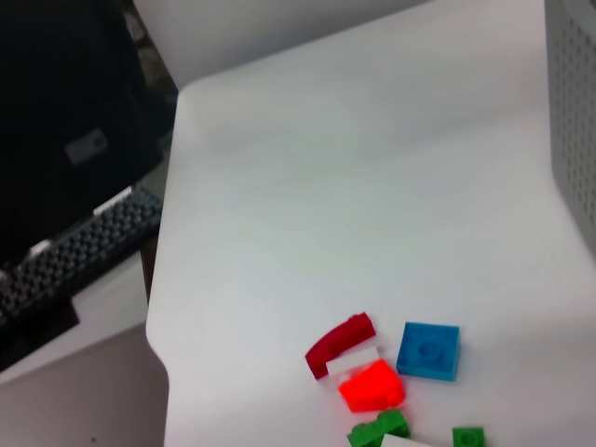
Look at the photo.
Is the blue block located at <429, 351> skinnier than 1 cm? no
Move the keyboard located at <38, 289>, not the camera: which way, horizontally, gets it centred in the image? right
Horizontally in the image, is the keyboard located at <38, 289> on the left or the right of the blue block located at <429, 351>? left
The spot occupied by the orange-red block located at <375, 390> is where the keyboard located at <38, 289> needs to end up; what move in the camera's left/right, up/down and forward/back directions gets it there? 41.1 cm right / 0.3 cm down / 48.5 cm back
With respect to the camera, is the keyboard located at <38, 289> moved farther or closer when it's brought to the blue block located at <429, 351>? closer
